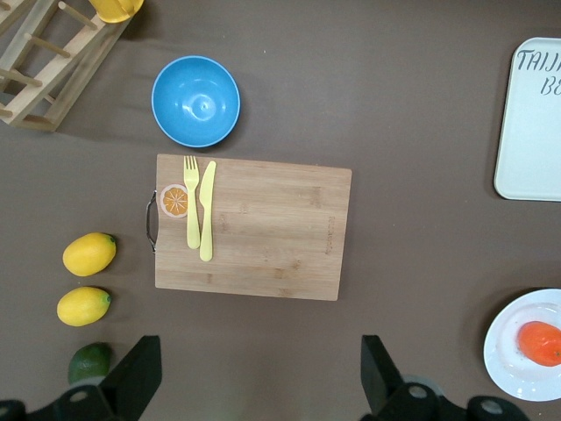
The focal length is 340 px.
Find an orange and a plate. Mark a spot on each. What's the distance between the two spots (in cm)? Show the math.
Orange: pixel (541, 343), depth ≈ 60.2 cm
Plate: pixel (513, 369), depth ≈ 64.5 cm
Offset in the image plane ≈ 7.0 cm
Depth offset = 64.5 - 60.2 = 4.3 cm
Distance = √(offset in the image plane² + depth offset²) = √(7.0² + 4.3²) = 8.2 cm
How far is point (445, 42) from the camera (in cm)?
56.0
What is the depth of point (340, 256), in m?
0.60
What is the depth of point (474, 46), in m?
0.56
